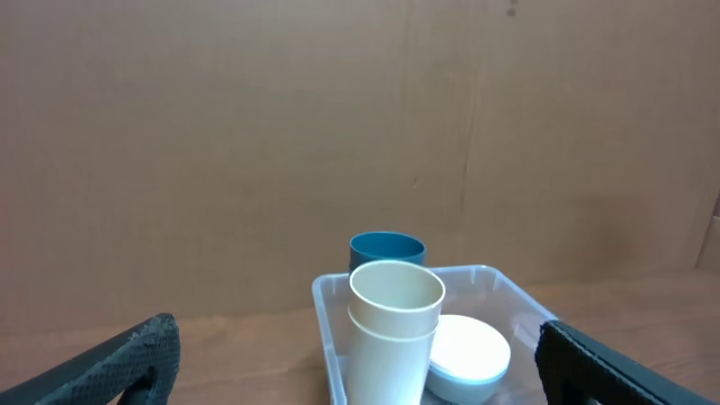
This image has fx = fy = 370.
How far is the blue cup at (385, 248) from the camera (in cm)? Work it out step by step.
Actual size ≈ 9.5 cm
Edge pixels: (349, 252), (425, 245)
Size in pixels = √((425 - 349)² + (252 - 245)²) = 76 px
Distance from the camera = focal length · actual size / size in pixels = 370 · 9.5 / 76 = 46.2 cm
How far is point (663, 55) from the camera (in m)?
0.70
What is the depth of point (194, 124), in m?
0.55
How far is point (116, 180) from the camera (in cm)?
54.8
